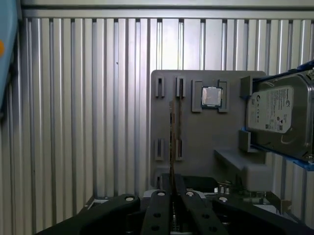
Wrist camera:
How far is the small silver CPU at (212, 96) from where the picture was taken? 33.5 cm
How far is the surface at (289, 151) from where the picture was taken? 23.5 cm
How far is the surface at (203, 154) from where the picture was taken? 35.3 cm
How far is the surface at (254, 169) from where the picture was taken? 21.8 cm
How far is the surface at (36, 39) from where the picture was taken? 35.3 cm
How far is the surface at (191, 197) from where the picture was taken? 11.4 cm
